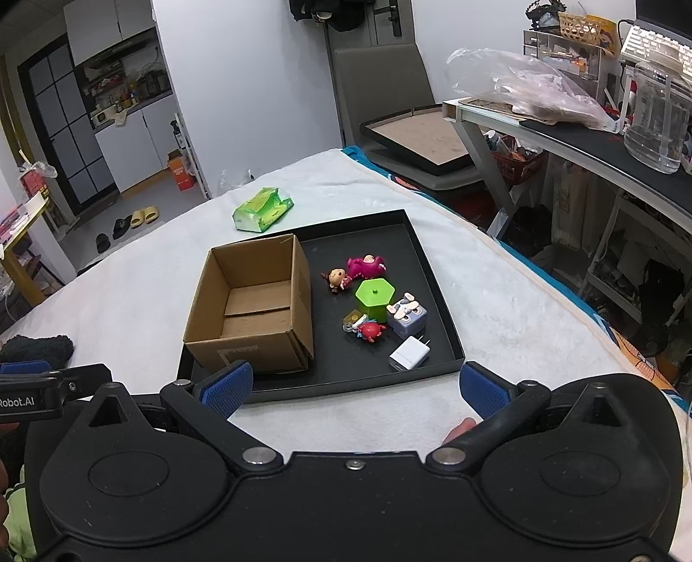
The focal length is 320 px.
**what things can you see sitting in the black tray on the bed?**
cardboard box, small toys, green hexagonal thing, white charger

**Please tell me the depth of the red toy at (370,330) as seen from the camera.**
16.8 inches

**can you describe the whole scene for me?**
a black tray with an open cardboard box and some small colourful items sits on a white cover, with a green packet just behind it. there's a chair and a cluttered desk behind on the right, and a kitchen area with slippers on the floor at the left. black gripper parts with blue pads show along the bottom.

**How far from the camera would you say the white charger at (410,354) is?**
15.7 inches

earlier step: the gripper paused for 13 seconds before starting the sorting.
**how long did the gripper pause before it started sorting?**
13 seconds

